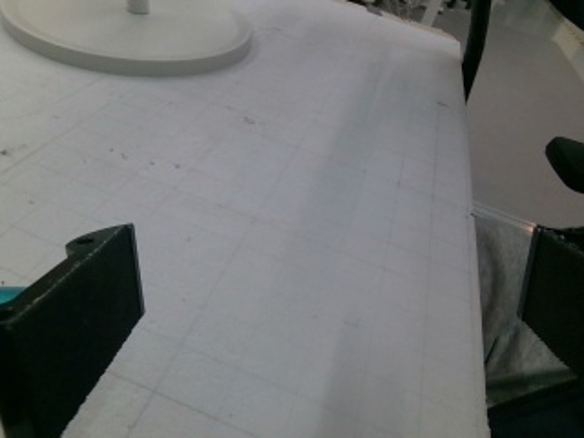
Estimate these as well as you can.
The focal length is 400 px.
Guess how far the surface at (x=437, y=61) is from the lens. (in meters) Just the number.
0.470
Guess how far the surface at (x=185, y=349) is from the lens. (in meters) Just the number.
0.150
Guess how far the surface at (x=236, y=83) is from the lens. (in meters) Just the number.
0.319
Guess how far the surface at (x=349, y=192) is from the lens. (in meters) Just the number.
0.244
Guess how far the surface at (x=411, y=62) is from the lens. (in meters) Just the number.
0.446
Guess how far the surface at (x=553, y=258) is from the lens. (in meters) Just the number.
0.083
